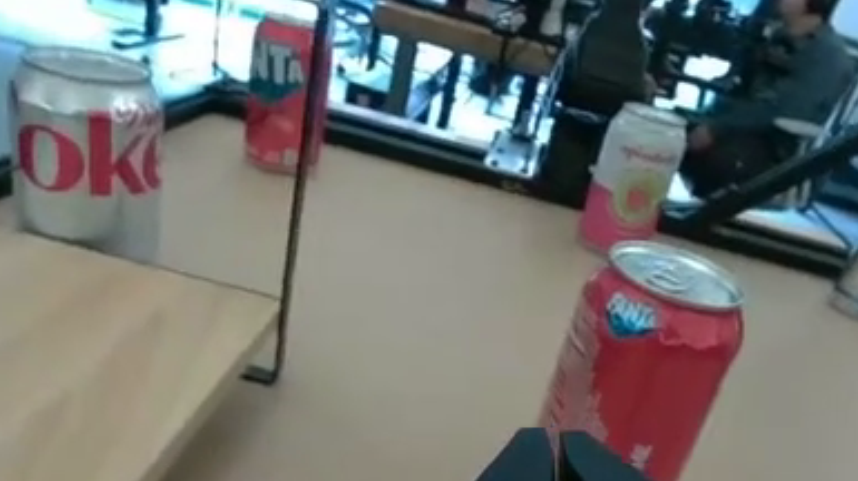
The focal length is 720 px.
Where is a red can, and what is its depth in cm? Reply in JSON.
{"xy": [654, 332], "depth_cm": 27.1}
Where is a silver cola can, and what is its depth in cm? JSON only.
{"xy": [85, 105], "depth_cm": 33.5}
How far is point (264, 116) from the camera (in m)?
0.634
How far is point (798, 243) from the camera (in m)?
0.795
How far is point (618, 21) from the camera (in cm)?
67.0
